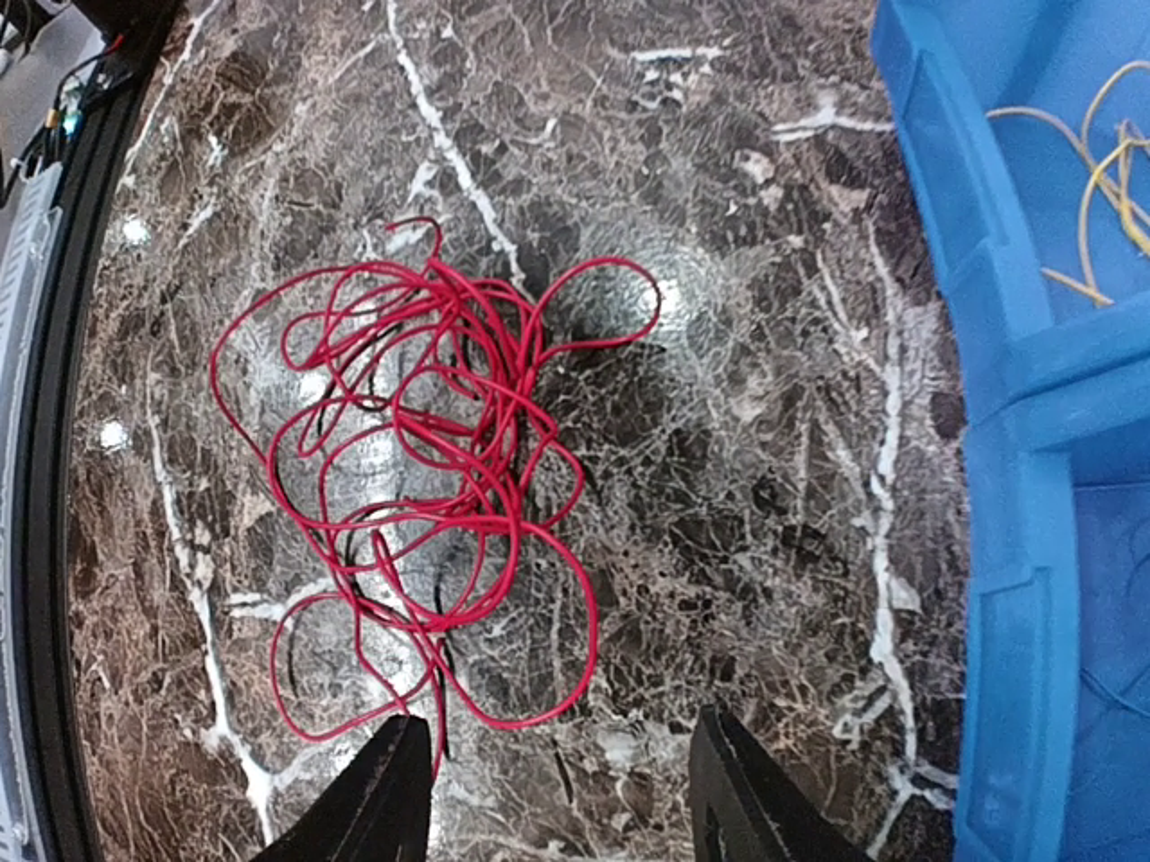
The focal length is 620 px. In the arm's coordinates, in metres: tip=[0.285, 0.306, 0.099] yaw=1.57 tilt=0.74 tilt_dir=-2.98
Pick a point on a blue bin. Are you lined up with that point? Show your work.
Blue bin: pixel (999, 184)
Where the gripper would land if it went straight down: (603, 686)
Offset right in the picture ≈ 0.117 m
Offset up in the picture ≈ 0.121 m
Picture right, in the arm's axes = (cos(yaw), sin(yaw)) = (cos(1.57), sin(1.57)) = (0.001, 1.000)
Picture up, in the arm's axes = (-sin(yaw), cos(yaw)) = (-1.000, 0.001)
Move = offset right × picture right + offset up × picture up = 0.117 × (0.001, 1.000) + 0.121 × (-1.000, 0.001) = (-0.121, 0.117) m
Goal = tip + move = (0.285, 0.306) + (-0.121, 0.117) = (0.164, 0.423) m
Length of the move = √((-0.121)² + 0.117²) = 0.168 m
Lined up (within 0.02 m)? 0.168 ≥ 0.02, so no
